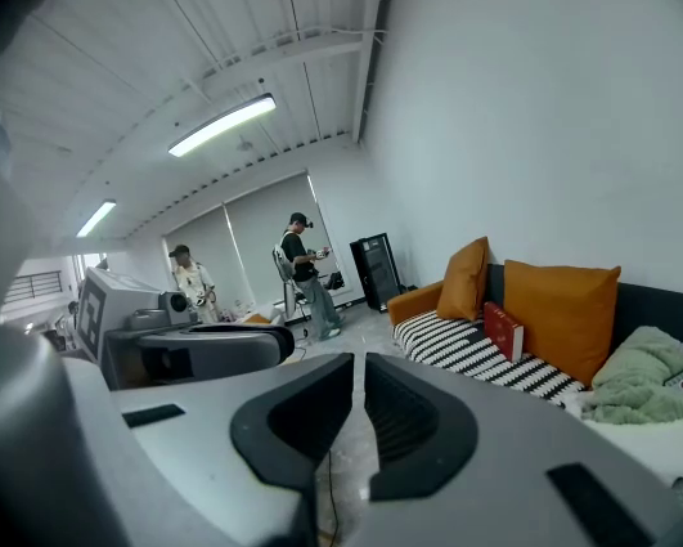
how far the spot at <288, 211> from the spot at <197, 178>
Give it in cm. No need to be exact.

176 cm

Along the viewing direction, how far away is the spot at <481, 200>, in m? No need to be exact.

0.94 m

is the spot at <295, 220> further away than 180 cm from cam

Yep

